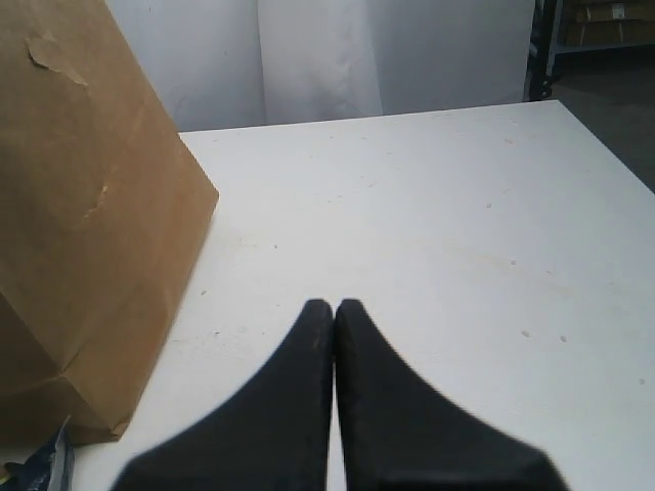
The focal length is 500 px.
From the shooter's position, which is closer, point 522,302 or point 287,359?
point 287,359

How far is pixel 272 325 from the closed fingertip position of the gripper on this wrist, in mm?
267

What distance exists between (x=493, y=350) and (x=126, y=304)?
9.61 inches

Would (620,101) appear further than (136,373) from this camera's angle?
Yes

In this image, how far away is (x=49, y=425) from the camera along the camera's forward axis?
0.280 meters

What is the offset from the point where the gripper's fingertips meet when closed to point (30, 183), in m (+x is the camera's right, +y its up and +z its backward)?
(-0.139, 0.053, -0.117)

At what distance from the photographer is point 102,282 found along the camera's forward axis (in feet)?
0.970

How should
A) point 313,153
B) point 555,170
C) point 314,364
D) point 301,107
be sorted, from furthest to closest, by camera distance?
1. point 301,107
2. point 313,153
3. point 555,170
4. point 314,364

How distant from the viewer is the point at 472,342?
35.2 centimetres

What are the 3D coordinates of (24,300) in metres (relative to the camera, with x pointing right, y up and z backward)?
(-0.144, -0.036, -0.242)

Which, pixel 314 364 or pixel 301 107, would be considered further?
pixel 301 107

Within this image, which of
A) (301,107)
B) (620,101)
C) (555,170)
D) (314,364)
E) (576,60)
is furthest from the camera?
(576,60)

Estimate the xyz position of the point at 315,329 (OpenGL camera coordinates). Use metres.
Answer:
(-0.002, -0.020, -0.098)

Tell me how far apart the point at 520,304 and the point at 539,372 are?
6.4 cm

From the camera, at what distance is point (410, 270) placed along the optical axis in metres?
0.421

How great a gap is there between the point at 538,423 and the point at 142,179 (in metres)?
0.293

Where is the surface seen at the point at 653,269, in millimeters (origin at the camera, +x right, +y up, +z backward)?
(257, -36, -400)

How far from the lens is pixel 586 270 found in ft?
1.327

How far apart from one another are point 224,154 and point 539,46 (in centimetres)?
60.8

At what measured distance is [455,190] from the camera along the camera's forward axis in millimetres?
518

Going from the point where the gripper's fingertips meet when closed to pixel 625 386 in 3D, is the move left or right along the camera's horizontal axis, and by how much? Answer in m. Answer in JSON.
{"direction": "right", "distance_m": 0.183}

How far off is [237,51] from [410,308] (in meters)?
0.559

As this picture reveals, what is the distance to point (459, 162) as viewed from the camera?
1.868 feet

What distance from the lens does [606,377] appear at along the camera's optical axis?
0.320 meters

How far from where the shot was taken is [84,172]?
0.276 meters

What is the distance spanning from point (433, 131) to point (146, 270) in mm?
418

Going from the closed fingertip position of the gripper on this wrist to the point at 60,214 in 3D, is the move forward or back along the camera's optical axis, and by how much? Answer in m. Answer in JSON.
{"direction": "forward", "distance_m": 0.138}
